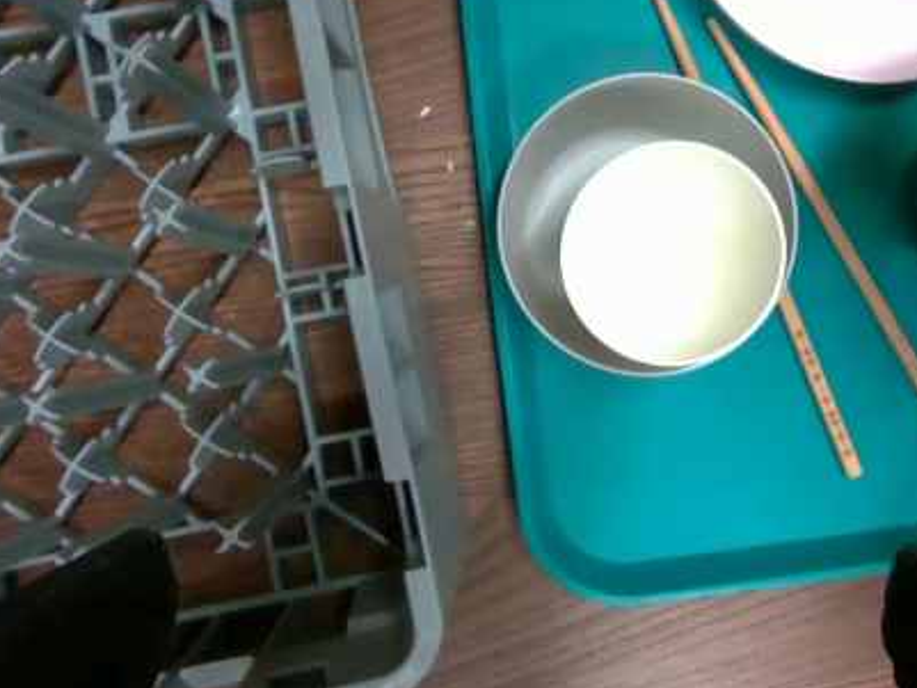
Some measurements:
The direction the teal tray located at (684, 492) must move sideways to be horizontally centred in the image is left.
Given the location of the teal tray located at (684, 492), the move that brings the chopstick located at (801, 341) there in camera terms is 53 mm left, 69 mm down and 1 mm forward.
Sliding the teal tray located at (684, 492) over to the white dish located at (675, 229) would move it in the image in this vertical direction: up.
